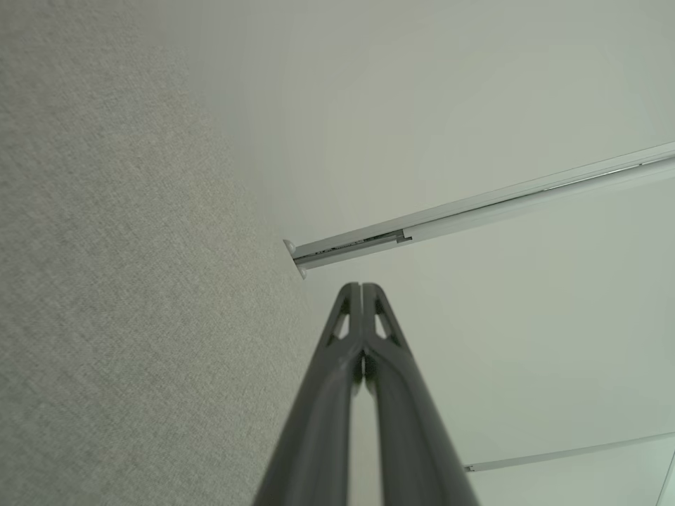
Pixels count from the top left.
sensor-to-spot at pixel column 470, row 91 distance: 63.2 centimeters
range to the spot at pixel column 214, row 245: 26.4 centimeters
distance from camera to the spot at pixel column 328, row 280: 87.2 centimeters
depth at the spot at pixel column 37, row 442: 12.4 centimeters
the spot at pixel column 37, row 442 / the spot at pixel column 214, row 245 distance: 15.8 centimeters
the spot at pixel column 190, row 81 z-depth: 30.9 centimeters
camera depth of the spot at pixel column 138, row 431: 16.1 centimeters
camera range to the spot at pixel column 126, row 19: 25.0 centimeters
